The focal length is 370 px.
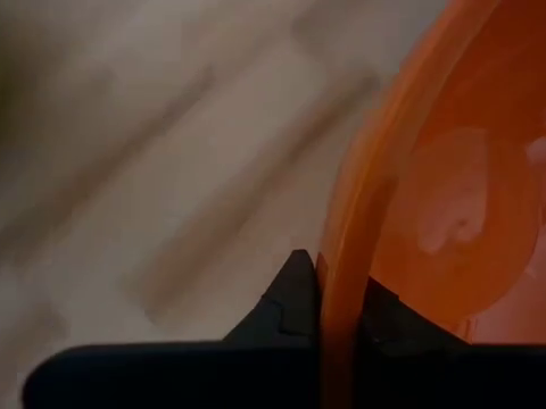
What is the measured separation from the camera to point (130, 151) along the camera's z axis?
0.213 m

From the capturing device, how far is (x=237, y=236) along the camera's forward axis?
0.216 meters

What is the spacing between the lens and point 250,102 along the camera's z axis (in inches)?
8.84

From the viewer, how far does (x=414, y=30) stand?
0.244 metres

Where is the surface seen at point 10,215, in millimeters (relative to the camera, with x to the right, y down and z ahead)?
(-139, 6, 202)

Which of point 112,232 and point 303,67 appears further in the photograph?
point 303,67

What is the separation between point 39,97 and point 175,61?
0.077 m

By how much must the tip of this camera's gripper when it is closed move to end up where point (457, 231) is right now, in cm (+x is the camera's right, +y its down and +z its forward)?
(5.5, -1.0, 2.9)

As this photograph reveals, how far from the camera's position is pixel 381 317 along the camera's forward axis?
0.066 m

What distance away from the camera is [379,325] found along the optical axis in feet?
0.209

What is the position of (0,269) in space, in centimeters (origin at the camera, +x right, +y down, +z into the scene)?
(-14.3, 3.4, 19.9)

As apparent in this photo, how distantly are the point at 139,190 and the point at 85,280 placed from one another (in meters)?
0.056

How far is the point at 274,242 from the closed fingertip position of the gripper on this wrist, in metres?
0.111

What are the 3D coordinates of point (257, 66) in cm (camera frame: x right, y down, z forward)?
(-0.9, -8.5, 22.7)

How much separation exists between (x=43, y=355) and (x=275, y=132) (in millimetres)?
176

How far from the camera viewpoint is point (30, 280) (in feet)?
0.657

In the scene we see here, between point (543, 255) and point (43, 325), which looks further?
point (43, 325)

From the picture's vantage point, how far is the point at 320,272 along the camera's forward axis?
0.088m

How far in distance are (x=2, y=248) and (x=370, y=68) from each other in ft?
0.777

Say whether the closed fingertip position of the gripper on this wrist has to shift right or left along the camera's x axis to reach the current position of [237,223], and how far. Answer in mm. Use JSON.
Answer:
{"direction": "left", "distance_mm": 37}

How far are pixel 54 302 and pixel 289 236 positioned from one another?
0.132 m

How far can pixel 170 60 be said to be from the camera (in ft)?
0.724

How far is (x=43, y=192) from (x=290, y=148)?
13.9cm

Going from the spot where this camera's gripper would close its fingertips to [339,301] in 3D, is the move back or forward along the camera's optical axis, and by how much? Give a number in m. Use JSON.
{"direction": "back", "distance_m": 0.035}

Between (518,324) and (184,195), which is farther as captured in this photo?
(184,195)
